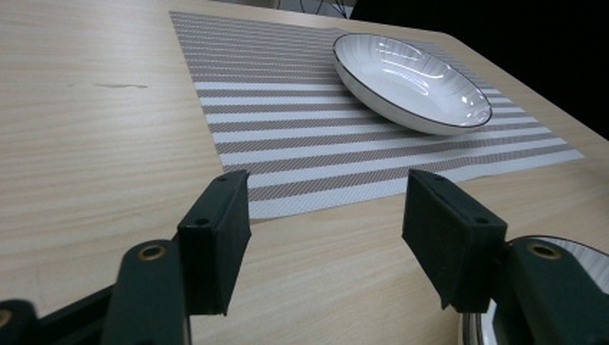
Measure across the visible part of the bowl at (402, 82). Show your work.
Physical size ≈ 17.1 cm
Edge pixels: (334, 49), (483, 123)
Apparent size = √((483 - 334)² + (123 - 49)²) = 166 px
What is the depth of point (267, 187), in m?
0.21
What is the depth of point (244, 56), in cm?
32.8
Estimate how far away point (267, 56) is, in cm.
34.2
